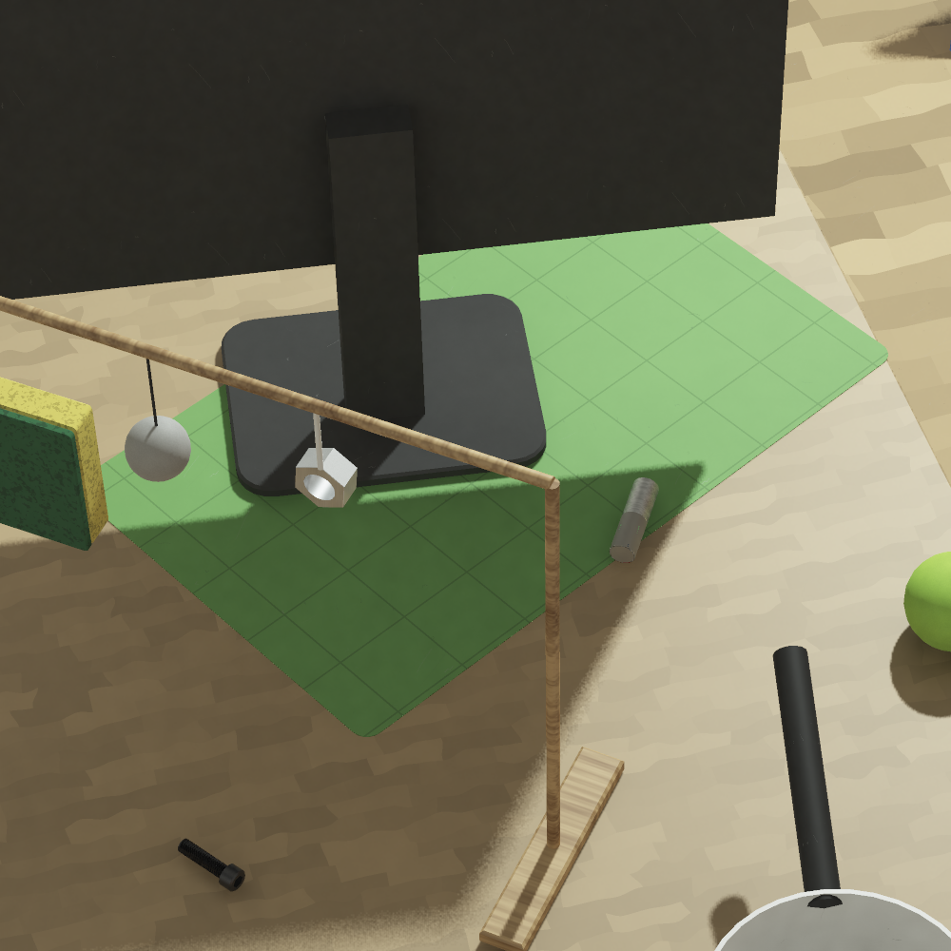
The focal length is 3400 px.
1. What is the depth value of the bolt at (213, 865)?
A) 2.15 meters B) 1.12 meters C) 0.30 meters D) 0.58 meters
A
2. What is the depth value of the nut at (327, 479)?
A) 3.27 meters B) 1.99 meters C) 5.36 meters
B
3. What is the depth value of the ball at (157, 449)?
A) 3.56 meters B) 6.25 meters C) 10.98 meters D) 2.02 meters
D
4. What is the depth value of point (323, 310)?
A) 2.50 meters B) 1.23 meters
A
5. What is the depth value of point (693, 12)?
A) 2.21 meters B) 1.25 meters
A
6. What is the depth value of point (387, 302)?
A) 2.33 meters B) 0.97 meters C) 1.50 meters
A
